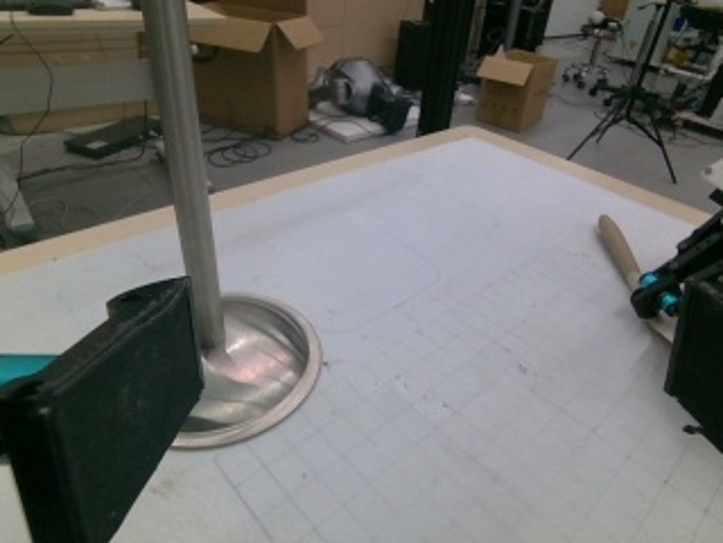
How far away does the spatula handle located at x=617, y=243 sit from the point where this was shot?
50.4 cm
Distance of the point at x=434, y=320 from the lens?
40.4 cm
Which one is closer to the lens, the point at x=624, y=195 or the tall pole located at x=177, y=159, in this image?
the tall pole located at x=177, y=159
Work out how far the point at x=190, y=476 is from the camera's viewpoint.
28.2 cm
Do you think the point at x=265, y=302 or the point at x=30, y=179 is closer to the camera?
the point at x=265, y=302
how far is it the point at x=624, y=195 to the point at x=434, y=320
40.6 cm
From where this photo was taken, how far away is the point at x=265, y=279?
43.8 cm
